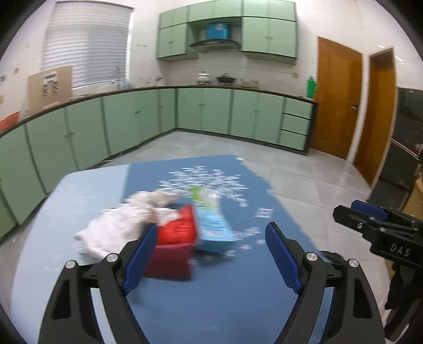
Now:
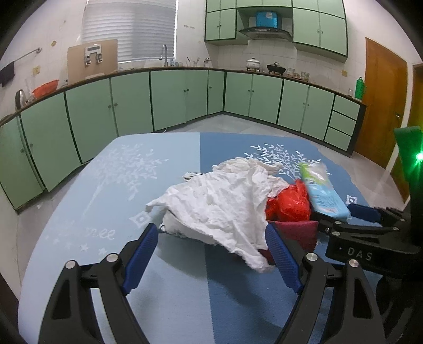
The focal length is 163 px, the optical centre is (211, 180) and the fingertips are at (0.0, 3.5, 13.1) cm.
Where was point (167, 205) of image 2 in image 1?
[82, 236]
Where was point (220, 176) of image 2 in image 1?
[117, 213]
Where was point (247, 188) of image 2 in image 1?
[130, 221]
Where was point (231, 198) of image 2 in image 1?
[120, 229]
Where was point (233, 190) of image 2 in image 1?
[122, 223]
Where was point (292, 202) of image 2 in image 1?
[168, 228]
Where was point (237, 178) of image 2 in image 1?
[126, 213]
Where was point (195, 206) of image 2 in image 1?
[97, 236]
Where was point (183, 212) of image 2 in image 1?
[89, 240]
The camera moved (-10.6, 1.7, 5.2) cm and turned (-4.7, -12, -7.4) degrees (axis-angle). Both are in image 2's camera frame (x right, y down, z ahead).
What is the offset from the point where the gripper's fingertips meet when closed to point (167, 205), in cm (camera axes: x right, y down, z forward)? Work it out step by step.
Same point in image 1: (82, 236)
Lens distortion: too large to triangulate
Depth by eye ≈ 14.2 cm
Right of the camera ≈ -4.0 cm
Down from the camera ≈ 2.3 cm
From the fingertips = (right, down, depth) - fingertips = (-4.0, 2.3, 14.2) - (0.0, 3.5, 13.1) = (-4.0, -1.2, 1.1) cm
Between the fingers? maybe
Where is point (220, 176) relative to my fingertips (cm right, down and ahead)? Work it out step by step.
Same point in image 1: (117, 213)
Lens distortion: too large to triangulate
Depth by eye ≈ 17.7 cm
Right of the camera = (x - centre x) · depth / focal length = (220 - 211) · 17.7 / 163 = 1.0 cm
Down from the camera = (y - centre y) · depth / focal length = (176 - 180) · 17.7 / 163 = -0.4 cm
From the fingertips = (right, down, depth) - fingertips = (1.0, -0.4, 17.7) - (0.0, 3.5, 13.1) = (1.0, -3.9, 4.6) cm
Between the fingers? no
